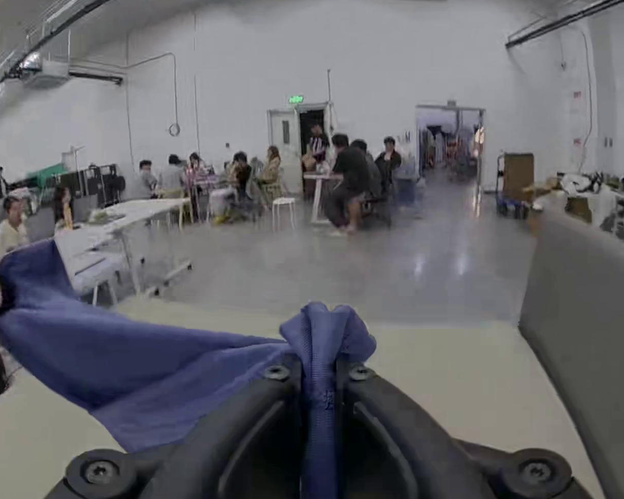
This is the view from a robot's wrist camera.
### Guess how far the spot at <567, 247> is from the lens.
0.703 meters

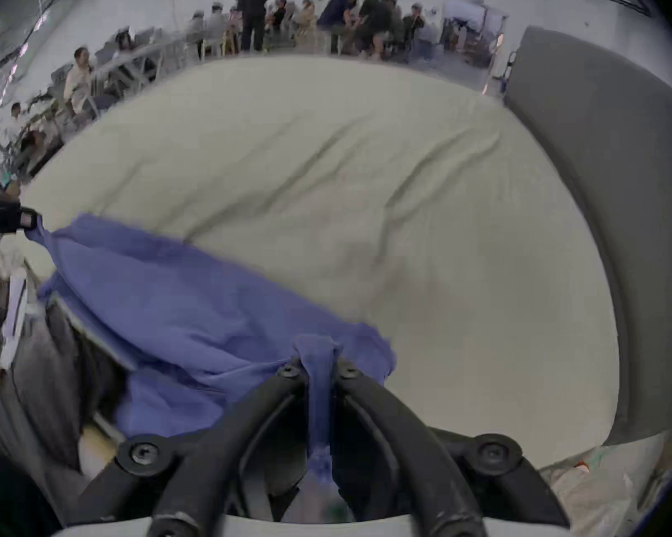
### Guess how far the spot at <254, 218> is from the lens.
0.304 meters

